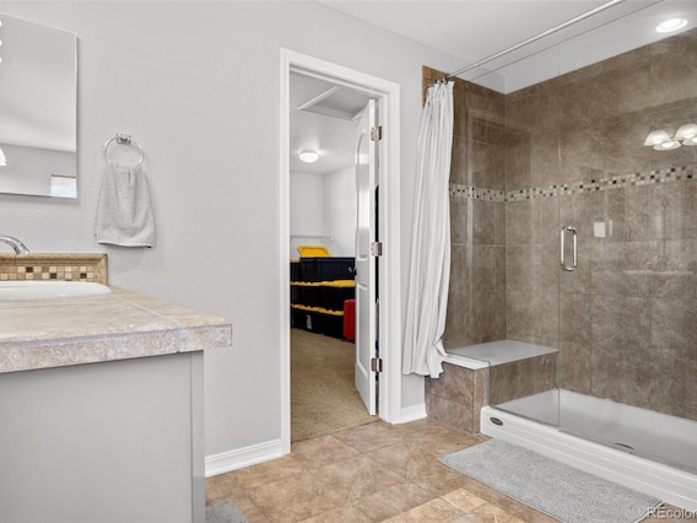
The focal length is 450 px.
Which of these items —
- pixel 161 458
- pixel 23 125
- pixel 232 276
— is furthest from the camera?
pixel 232 276

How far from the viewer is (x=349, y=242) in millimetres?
7239

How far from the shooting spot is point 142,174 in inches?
75.6

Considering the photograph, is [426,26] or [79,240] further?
[426,26]

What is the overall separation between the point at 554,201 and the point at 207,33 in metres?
2.34

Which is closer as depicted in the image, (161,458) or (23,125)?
(161,458)

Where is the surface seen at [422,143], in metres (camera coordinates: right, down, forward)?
(0.48, -0.77, 2.91)

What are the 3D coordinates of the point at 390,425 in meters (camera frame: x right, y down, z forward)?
(0.26, 1.03, 2.81)

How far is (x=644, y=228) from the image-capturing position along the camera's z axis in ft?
8.44

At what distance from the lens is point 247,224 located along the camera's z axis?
7.41 ft

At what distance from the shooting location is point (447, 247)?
2.89 meters

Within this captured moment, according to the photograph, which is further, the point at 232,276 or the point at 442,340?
the point at 442,340

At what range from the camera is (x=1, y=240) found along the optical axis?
148 cm

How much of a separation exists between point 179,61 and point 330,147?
13.2 ft

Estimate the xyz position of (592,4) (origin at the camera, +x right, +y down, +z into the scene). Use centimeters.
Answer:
(142, -150, 265)

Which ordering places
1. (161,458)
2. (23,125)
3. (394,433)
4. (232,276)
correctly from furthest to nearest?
(394,433) → (232,276) → (23,125) → (161,458)

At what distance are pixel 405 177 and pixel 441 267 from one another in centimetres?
63

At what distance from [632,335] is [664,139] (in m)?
1.11

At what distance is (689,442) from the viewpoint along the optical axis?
7.31 ft

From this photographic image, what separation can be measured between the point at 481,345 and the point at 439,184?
120 cm

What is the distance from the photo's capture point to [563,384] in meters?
2.80

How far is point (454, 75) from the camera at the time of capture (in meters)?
2.98

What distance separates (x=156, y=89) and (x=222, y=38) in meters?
0.44
